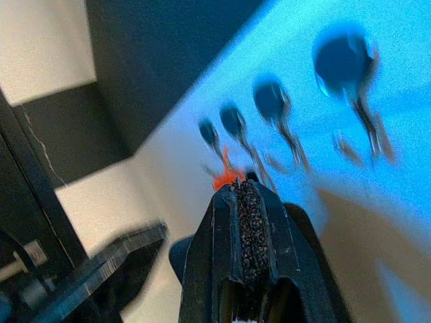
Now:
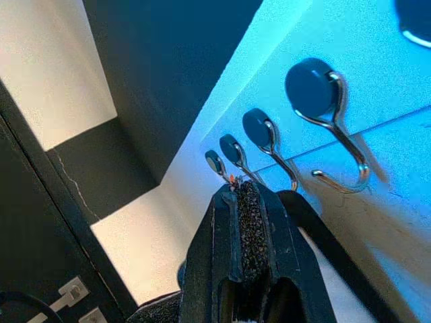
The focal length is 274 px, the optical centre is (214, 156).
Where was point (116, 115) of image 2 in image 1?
[94, 77]
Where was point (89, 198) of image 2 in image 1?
[57, 161]
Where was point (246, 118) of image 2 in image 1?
[257, 90]
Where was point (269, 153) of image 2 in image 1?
[276, 127]
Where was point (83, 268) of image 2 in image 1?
[43, 234]
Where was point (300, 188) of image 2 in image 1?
[301, 165]
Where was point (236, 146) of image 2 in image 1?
[238, 117]
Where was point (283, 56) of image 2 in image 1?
[316, 27]
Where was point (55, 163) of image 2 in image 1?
[21, 120]
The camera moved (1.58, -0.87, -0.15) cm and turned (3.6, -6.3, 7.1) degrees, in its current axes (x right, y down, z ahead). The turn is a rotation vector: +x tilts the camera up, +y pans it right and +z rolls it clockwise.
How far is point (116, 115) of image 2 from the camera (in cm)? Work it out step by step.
Match in image 1: (94, 77)
Lens distortion: small
Without the rotation = (94, 77) rotated by (-3.6, 6.3, -7.1) degrees = (123, 111)
Shift in x = 123 − 116 = 7 px, too small to triangulate
Depth ≈ 64.0 cm
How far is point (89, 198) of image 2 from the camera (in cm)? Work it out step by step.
Match in image 1: (57, 161)
Lens distortion: small
Without the rotation = (57, 161) rotated by (-3.6, 6.3, -7.1) degrees = (97, 194)
Shift in x = 97 − 89 = 8 px, too small to triangulate
Depth ≈ 59.2 cm
